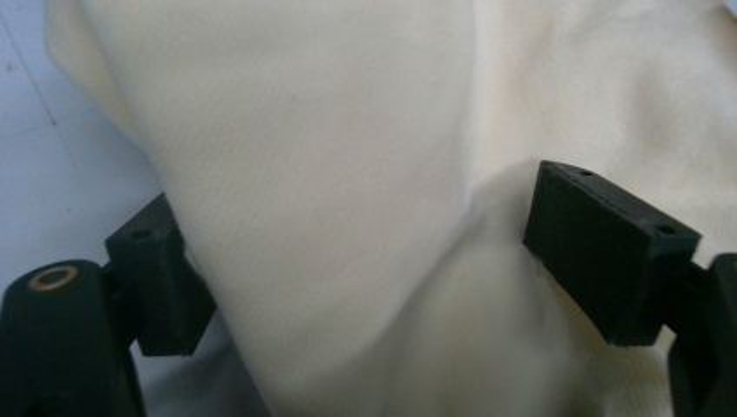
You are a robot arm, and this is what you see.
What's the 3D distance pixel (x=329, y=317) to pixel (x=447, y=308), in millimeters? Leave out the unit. 33
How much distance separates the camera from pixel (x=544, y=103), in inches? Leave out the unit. 4.6
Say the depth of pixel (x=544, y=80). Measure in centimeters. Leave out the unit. 11.9
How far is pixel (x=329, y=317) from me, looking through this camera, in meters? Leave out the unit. 0.070
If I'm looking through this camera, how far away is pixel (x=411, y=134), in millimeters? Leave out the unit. 87
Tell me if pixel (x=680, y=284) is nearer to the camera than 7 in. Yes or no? yes
